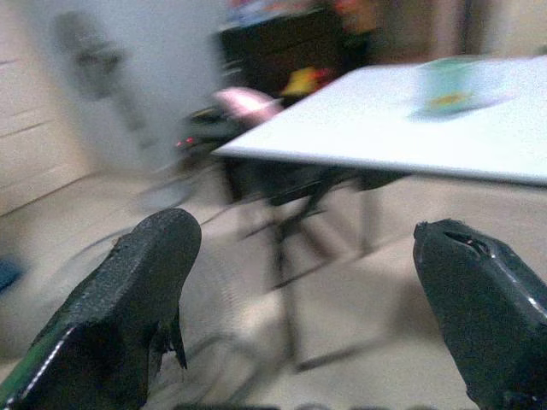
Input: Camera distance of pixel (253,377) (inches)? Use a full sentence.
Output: Pixel (253,377) appears at a camera distance of 36.0 in.
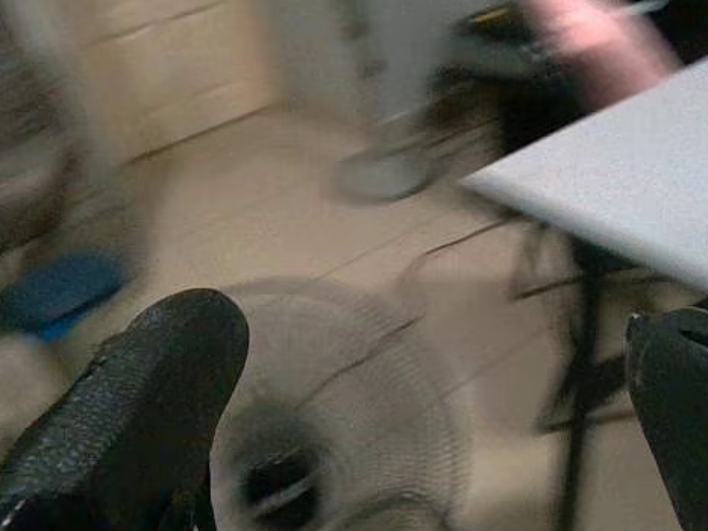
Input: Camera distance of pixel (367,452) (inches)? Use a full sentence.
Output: Pixel (367,452) appears at a camera distance of 27.3 in.
